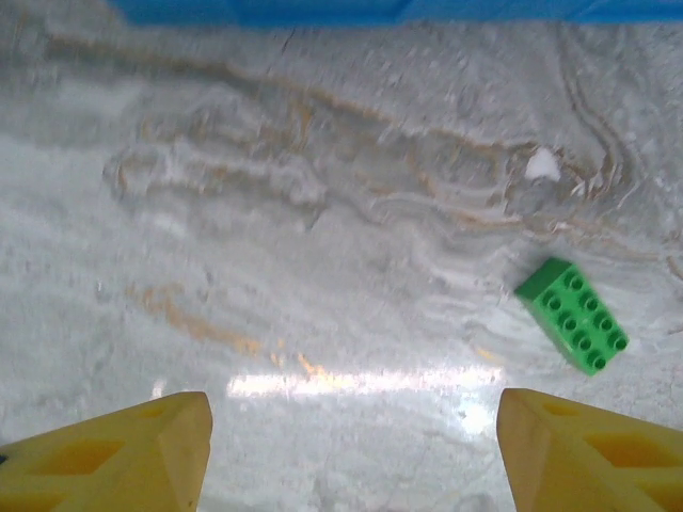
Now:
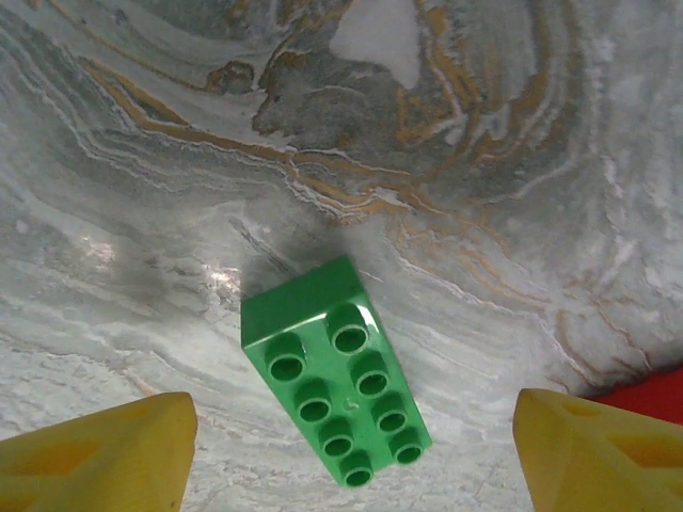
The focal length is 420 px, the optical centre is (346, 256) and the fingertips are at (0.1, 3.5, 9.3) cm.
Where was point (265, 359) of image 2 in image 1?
[543, 304]
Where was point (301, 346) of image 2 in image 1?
[556, 294]
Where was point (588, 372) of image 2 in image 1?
out of view
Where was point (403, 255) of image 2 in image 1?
[577, 249]
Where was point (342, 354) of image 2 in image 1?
[575, 292]
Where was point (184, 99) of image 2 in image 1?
[479, 212]
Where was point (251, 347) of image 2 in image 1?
[535, 301]
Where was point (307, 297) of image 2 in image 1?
[548, 274]
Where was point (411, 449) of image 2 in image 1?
[621, 340]
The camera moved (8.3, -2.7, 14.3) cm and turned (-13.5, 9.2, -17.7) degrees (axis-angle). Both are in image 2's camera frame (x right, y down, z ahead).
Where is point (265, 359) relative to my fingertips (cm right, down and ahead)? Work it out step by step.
In image 1: (543, 304)
Lens distortion: small
With the camera's turn undone = (543, 304) rotated by (13.5, -9.2, 17.7) degrees = (457, 250)
Parallax in x = 457 - 265 = 192 px
Pixels from centre = 457 - 346 = 111 px
Depth = (focal length * move right - pixels from centre * move ahead) / parallax = (420 * 8.3 - 111 * 14.3) / 192 = (3486 - 1587.3) / 192 = 1898.7 / 192 = 9.9 cm
Right of the camera = (x - centre x) * depth / focal length = (265 - 346) * 9.9 / 420 = -1.9 cm
Down from the camera = (y - centre y) * depth / focal length = (359 - 256) * 9.9 / 420 = 2.4 cm
Offset = (right, down, depth) - fingertips = (-1.9, 2.4, 9.9) - (0.1, 3.5, 9.3) = (-2.0, -1.1, 0.6) cm
Between the fingers? maybe
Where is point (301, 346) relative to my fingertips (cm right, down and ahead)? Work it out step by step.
In image 1: (556, 294)
Lens distortion: small
With the camera's turn undone = (556, 294) rotated by (13.5, -9.2, 17.7) degrees = (472, 245)
Parallax in x = 472 - 301 = 171 px
Pixels from centre = 472 - 346 = 126 px
Depth = (focal length * move right - pixels from centre * move ahead) / parallax = (420 * 8.3 - 126 * 14.3) / 171 = (3486 - 1801.8) / 171 = 1684.2 / 171 = 9.8 cm
Right of the camera = (x - centre x) * depth / focal length = (301 - 346) * 9.8 / 420 = -1.1 cm
Down from the camera = (y - centre y) * depth / focal length = (346 - 256) * 9.8 / 420 = 2.1 cm
Offset = (right, down, depth) - fingertips = (-1.1, 2.1, 9.8) - (0.1, 3.5, 9.3) = (-1.2, -1.4, 0.5) cm
Between the fingers? maybe
